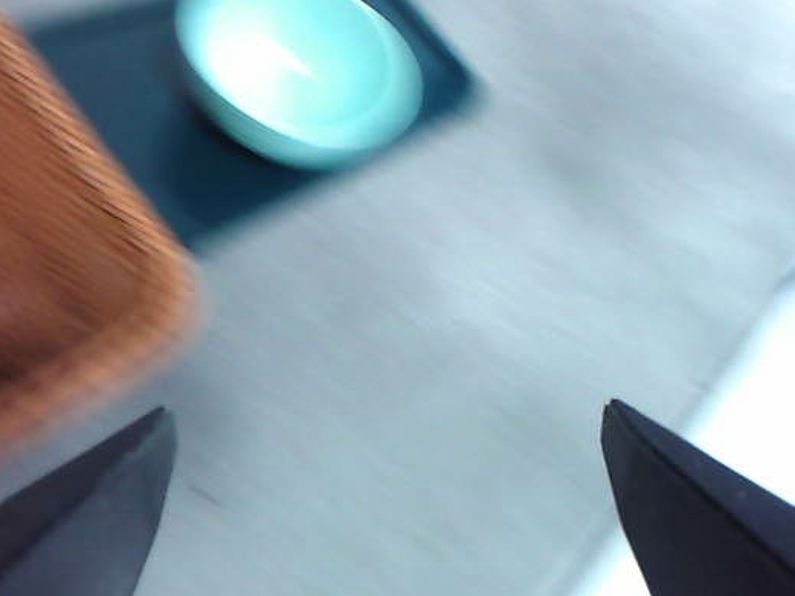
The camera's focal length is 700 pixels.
To face the pale green bowl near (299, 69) head-on, the hand should translate 58mm left and 28mm up.
Measured at the fingertips, my distance to the basket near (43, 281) is 252mm.
In the pointing direction, the distance still to close between the jaws and the pale green bowl is 338mm.
